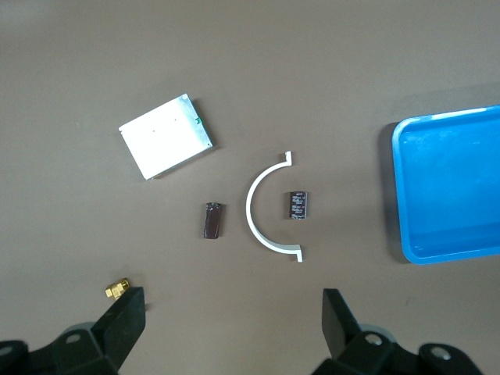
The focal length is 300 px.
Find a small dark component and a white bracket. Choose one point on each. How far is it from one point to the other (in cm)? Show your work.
Small dark component: at (214, 208), depth ~ 53.6 cm
White bracket: at (285, 249), depth ~ 54.7 cm
Offset across the image ~ 14.7 cm
Depth offset = 54.7 - 53.6 = 1.1 cm
Distance = sqrt(offset across the image**2 + depth offset**2) = sqrt(14.7**2 + 1.1**2) = 14.7 cm
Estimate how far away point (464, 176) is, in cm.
55.7
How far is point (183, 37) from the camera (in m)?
0.534
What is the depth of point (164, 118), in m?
0.508
